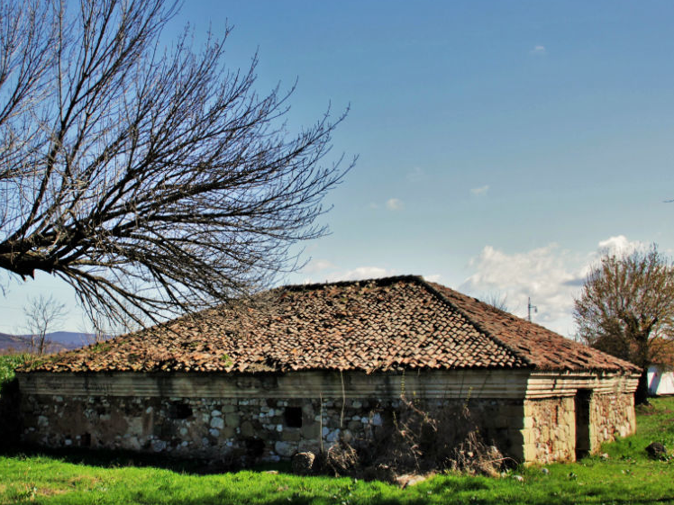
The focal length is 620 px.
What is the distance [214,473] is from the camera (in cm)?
1222

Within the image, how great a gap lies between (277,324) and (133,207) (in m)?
8.41

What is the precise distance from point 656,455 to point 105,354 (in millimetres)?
13772

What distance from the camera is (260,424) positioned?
13.7 m

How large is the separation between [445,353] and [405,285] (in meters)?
4.93

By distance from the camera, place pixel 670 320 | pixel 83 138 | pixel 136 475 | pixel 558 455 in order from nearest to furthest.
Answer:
pixel 83 138 < pixel 136 475 < pixel 558 455 < pixel 670 320

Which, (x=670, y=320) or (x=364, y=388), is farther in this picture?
(x=670, y=320)

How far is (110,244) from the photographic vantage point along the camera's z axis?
8.68 metres

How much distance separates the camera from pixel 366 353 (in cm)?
1356

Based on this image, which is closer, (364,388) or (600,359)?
(364,388)

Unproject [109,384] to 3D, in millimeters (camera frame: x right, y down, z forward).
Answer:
(-5694, 3320, 14844)

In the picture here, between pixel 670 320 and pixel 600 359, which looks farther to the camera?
pixel 670 320

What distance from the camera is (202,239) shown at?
9131 millimetres

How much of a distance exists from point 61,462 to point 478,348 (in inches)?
370

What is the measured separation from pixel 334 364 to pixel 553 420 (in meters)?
4.91

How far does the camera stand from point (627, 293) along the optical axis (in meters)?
35.5

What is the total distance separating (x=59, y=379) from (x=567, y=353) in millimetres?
13007

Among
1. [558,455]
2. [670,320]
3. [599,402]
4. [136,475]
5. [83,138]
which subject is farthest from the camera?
[670,320]

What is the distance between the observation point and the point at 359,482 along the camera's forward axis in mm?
10498

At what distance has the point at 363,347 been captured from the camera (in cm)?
1397

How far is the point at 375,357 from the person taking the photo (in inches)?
522

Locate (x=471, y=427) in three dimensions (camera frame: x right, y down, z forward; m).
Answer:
(2.55, 3.39, 12.30)

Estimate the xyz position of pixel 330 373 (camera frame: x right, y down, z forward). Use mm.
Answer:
(-172, 2561, 13118)
